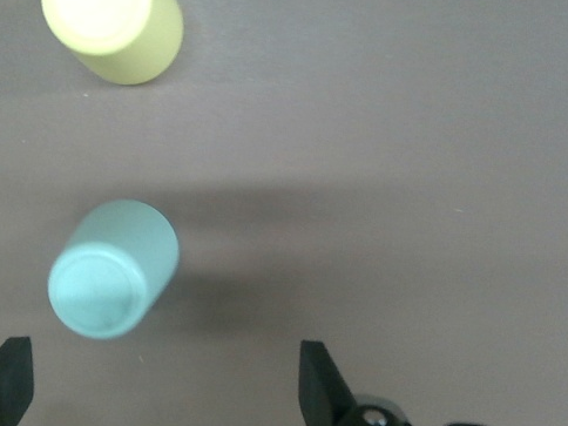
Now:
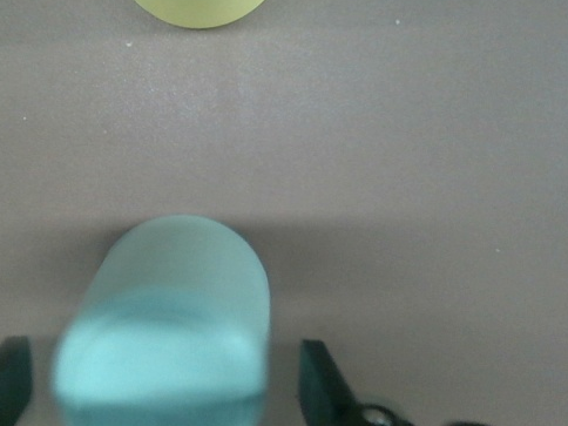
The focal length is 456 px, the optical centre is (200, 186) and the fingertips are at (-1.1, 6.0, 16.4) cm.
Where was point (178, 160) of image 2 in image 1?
[119, 164]
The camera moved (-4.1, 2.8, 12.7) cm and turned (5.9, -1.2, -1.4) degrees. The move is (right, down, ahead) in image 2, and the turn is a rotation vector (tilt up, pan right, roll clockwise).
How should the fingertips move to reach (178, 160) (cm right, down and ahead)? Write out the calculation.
Same point in image 1: (119, 164)
Lens distortion: small
With the camera's turn undone = (119, 164) rotated by (-5.9, 1.2, 1.4) degrees = (129, 209)
Disparity in x = 129 - 178 = -49 px
Pixels from centre = 129 - 200 = -71 px
Depth = (focal length * move right - pixels from centre * move ahead) / disparity = (456 * (-4.1) - (-71) * 12.7) / (-49) = (-1869.6 - (-901.7)) / (-49) = -967.9 / (-49) = 19.8 cm
Right of the camera = (x - centre x) * depth / focal length = (178 - 200) * 19.8 / 456 = -1.0 cm
Down from the camera = (y - centre y) * depth / focal length = (160 - 186) * 19.8 / 456 = -1.1 cm
Offset = (right, down, depth) - fingertips = (-1.0, -1.1, 19.8) - (-1.1, 6.0, 16.4) = (0.1, -7.1, 3.4) cm
If I closed now, would that point be between the fingertips? no
